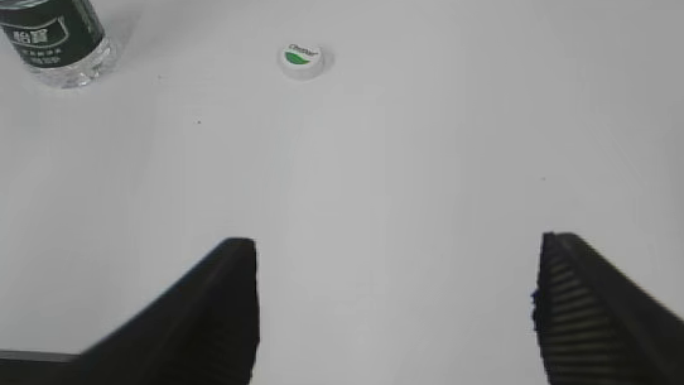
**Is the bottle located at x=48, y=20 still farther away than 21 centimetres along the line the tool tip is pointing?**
yes

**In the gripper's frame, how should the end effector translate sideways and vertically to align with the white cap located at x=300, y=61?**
left 7.1 centimetres; down 6.2 centimetres

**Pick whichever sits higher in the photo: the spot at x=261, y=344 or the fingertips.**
the fingertips

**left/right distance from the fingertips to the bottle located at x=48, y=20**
left 22.4 centimetres

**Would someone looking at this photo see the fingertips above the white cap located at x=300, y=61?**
no

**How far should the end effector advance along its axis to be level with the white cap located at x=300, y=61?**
37.2 centimetres

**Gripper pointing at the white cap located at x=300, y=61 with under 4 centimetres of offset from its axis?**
no

